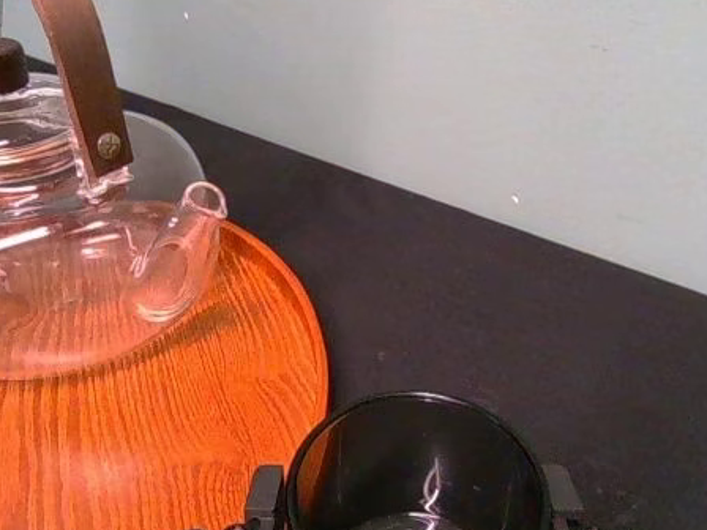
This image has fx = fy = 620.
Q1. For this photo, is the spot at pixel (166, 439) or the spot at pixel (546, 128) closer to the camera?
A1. The spot at pixel (166, 439)

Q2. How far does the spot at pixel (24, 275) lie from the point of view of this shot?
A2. Approx. 0.248 metres

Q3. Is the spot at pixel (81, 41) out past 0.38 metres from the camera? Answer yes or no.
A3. No

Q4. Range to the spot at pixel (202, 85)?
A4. Approx. 0.530 metres

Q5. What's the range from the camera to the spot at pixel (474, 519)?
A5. Approx. 0.189 metres

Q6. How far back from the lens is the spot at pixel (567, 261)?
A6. Approx. 0.349 metres

